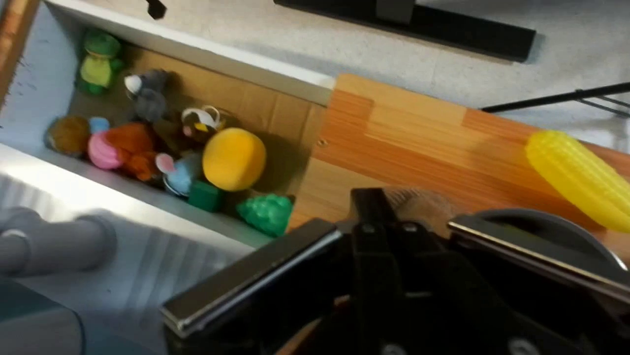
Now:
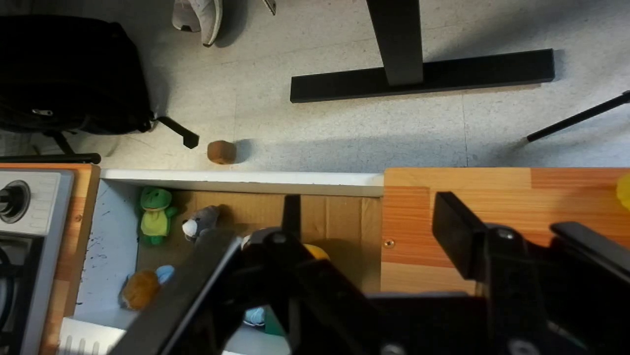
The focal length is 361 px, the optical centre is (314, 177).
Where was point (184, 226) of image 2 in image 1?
[127, 79]
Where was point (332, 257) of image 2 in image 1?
[269, 151]
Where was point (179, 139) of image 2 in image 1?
[144, 6]
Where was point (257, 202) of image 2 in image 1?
[209, 80]
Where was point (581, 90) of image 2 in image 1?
[544, 80]
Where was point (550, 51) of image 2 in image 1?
[533, 33]
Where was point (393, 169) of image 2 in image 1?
[346, 75]
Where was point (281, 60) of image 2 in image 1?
out of view
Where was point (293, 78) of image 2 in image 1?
out of view
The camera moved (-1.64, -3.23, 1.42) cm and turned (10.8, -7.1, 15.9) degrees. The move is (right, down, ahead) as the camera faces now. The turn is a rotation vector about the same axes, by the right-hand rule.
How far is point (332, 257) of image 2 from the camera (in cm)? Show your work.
In image 1: (269, 151)
Lens distortion: small
Corrected for the turn = (269, 151) rotated by (-10.8, 7.1, -15.9) degrees = (317, 226)
Parallax in y = 226 - 257 = -31 px
Pixels from centre = 226 - 177 = 49 px
Depth = (focal length · move down - pixels from centre · move ahead) / parallax = (361 · (-3.23) - 49 · 1.42) / (-31) = (-1166.03 - 69.58) / (-31) = -1235.61 / (-31) = 39.9 cm
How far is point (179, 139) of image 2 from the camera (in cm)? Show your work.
In image 1: (144, 6)
Lens distortion: small
Corrected for the turn = (144, 6) rotated by (-10.8, 7.1, -15.9) degrees = (176, 130)
Parallax in y = 130 - 139 = -9 px, too small to triangulate
Estimated depth ≈ 108.0 cm
